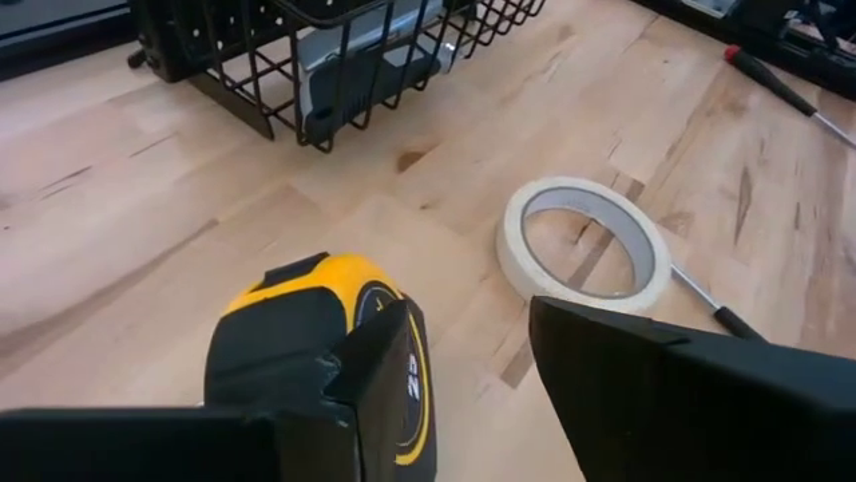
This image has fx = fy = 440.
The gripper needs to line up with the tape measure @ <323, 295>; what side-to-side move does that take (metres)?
0.043 metres to the left

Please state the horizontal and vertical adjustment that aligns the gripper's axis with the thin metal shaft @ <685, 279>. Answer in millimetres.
147 millimetres to the right / 56 millimetres down

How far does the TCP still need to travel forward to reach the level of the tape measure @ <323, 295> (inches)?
0.9 inches

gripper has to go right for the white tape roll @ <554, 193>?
Yes

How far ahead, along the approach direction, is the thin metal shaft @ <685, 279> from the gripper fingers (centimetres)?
14.9 centimetres

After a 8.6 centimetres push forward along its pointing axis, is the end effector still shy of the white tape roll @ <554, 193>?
Yes

